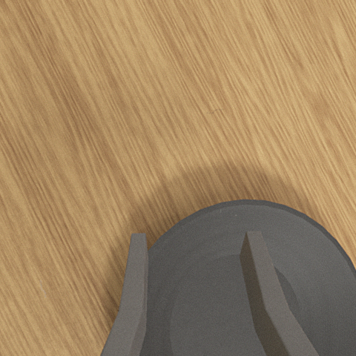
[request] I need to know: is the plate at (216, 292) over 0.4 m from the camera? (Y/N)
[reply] N
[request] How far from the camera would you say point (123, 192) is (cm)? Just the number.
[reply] 17.5
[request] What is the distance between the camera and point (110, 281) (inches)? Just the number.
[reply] 6.6
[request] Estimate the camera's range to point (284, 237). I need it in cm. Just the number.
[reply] 18.2
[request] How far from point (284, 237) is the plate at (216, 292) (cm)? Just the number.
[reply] 5.0
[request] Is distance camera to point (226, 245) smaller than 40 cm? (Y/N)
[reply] Y
